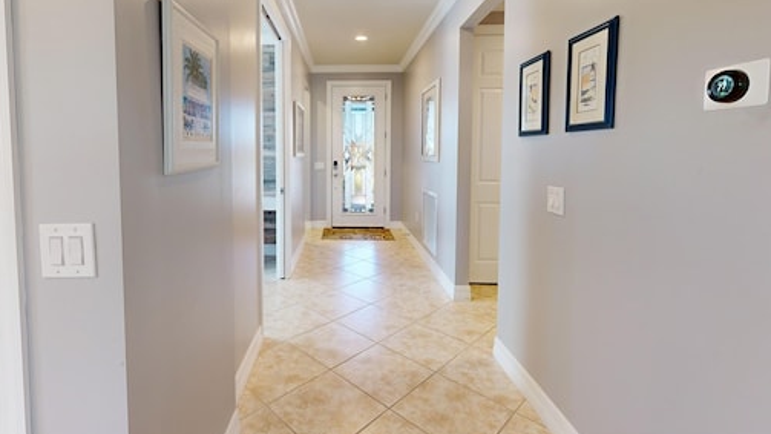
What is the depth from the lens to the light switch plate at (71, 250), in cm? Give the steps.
Opposite edges: (39, 250), (95, 250)
Actual size across the view ≈ 12.3 cm
Size in the image = 95 - 39 = 56 px
Focal length ≈ 390 px
Distance = focal length * actual size / size in the image = 390 * 12.3 / 56 = 85.7 cm
